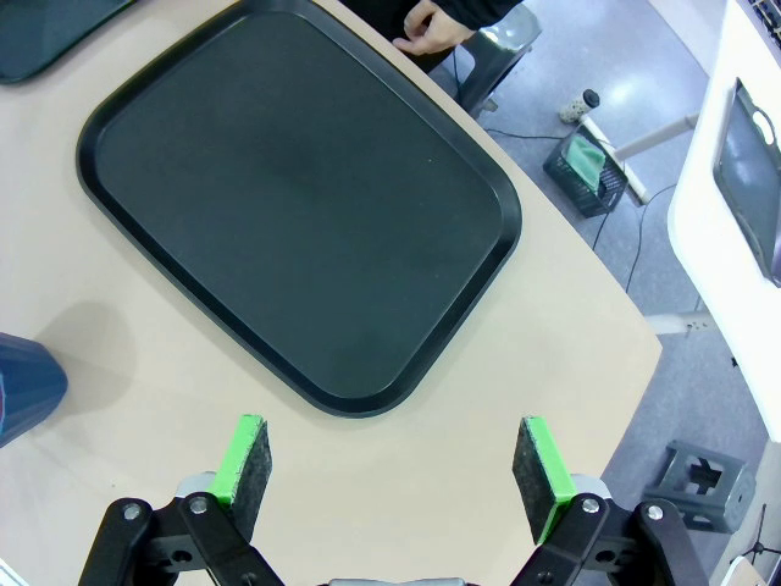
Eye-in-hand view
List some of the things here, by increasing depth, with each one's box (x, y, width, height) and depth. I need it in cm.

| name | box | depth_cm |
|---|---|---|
| cylindrical container | [0, 333, 67, 114] | 20.3 |
| white table | [0, 0, 660, 586] | 29.1 |
| black tray | [78, 0, 443, 416] | 34.3 |
| white table | [669, 0, 112, 441] | 54.4 |
| black tray | [714, 79, 67, 208] | 59.9 |
| gray plastic stool | [460, 4, 82, 113] | 103.7 |
| gray plastic stool | [644, 441, 111, 93] | 131.7 |
| green cloth | [564, 134, 42, 60] | 151.8 |
| cylindrical container | [559, 89, 41, 34] | 155.9 |
| black plastic basket | [543, 127, 85, 90] | 158.6 |

